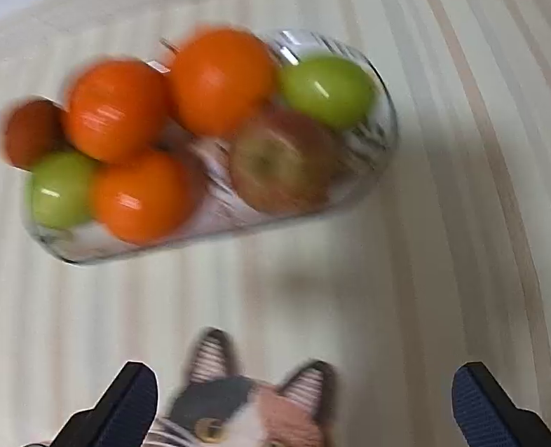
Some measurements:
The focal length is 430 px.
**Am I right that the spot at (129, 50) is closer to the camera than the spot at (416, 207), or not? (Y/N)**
N

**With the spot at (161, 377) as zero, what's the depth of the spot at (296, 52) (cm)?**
5.5

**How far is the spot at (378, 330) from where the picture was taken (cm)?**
24.7

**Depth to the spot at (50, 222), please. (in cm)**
26.0

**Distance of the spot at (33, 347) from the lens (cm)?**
27.5

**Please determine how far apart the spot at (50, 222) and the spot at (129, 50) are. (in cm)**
20.2

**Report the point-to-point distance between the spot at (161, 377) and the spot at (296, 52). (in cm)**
25.0

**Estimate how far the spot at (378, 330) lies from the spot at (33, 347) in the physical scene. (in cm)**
24.7

